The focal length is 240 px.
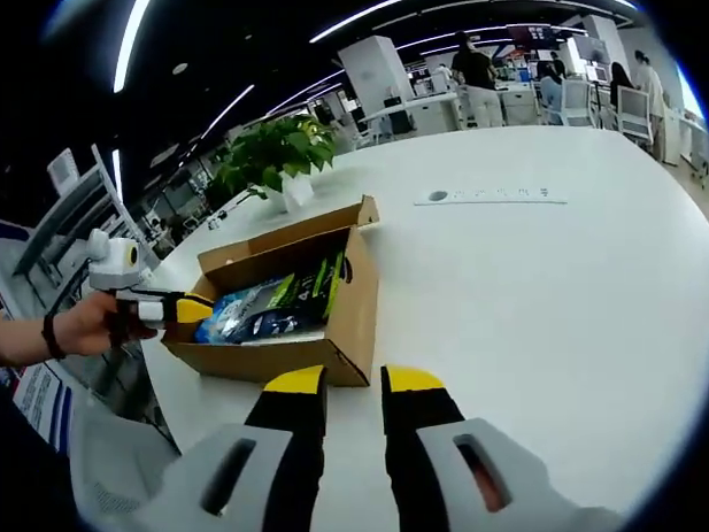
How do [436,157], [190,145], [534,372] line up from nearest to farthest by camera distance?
[534,372]
[436,157]
[190,145]

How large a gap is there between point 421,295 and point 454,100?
3216mm

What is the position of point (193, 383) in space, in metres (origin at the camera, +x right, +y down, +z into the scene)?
(-0.262, 0.194, 0.298)

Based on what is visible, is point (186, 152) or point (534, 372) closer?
point (534, 372)

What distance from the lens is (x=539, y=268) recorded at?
0.225 m

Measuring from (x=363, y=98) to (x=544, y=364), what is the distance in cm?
569.2

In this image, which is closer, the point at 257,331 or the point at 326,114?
the point at 257,331

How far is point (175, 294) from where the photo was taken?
244 millimetres

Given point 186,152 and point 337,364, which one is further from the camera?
point 186,152

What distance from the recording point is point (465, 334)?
8.42 inches

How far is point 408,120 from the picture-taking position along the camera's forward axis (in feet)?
13.093

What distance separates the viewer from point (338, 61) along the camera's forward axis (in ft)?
13.594

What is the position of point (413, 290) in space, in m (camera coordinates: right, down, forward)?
(0.071, 0.029, 0.289)

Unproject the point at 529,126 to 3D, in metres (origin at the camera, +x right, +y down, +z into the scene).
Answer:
(0.633, -0.498, 0.595)

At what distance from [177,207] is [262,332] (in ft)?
21.022

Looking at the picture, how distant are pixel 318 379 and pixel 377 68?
5587 millimetres

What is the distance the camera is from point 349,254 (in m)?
0.240

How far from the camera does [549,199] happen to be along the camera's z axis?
0.978ft

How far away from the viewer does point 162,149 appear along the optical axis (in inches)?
158.55

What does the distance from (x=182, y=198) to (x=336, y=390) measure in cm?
652.0

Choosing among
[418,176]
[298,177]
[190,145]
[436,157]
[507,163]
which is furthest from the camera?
[190,145]

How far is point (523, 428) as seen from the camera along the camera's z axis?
0.403ft

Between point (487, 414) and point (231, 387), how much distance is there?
11.98 inches
